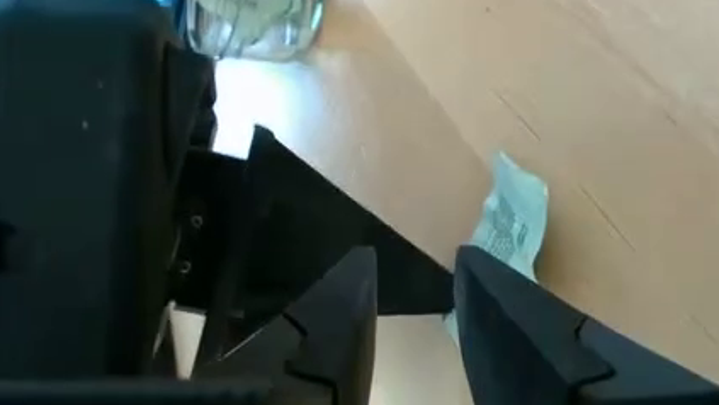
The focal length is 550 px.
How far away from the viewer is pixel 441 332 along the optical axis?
0.17 meters

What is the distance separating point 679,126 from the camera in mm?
106

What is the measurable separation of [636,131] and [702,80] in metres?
0.02

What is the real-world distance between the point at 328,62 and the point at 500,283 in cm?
16.7

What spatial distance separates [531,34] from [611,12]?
23 mm

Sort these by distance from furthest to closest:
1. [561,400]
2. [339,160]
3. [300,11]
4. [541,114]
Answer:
[300,11] > [339,160] > [541,114] > [561,400]

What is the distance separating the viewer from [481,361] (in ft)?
0.31

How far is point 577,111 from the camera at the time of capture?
12.6cm

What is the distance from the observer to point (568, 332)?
0.07m

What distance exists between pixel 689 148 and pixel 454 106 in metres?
0.07

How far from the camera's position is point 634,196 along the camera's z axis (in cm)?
11.4

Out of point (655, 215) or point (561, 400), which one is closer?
point (561, 400)

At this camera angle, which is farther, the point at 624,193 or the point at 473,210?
the point at 473,210

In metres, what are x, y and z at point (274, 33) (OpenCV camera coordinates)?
(-0.040, -0.079, 0.254)

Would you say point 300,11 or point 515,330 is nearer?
point 515,330

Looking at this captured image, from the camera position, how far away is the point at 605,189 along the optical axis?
11.9cm

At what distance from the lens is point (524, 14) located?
0.14 metres

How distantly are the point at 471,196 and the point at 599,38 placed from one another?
54mm

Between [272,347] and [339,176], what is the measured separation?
16.0 cm

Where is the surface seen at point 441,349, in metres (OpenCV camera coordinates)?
(0.024, 0.043, 0.165)

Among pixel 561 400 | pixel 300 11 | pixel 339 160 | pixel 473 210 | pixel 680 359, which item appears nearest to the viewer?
pixel 561 400

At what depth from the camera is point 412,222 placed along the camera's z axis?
180 mm

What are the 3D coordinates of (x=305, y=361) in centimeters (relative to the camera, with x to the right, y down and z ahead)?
(-0.6, 1.8, 6.4)
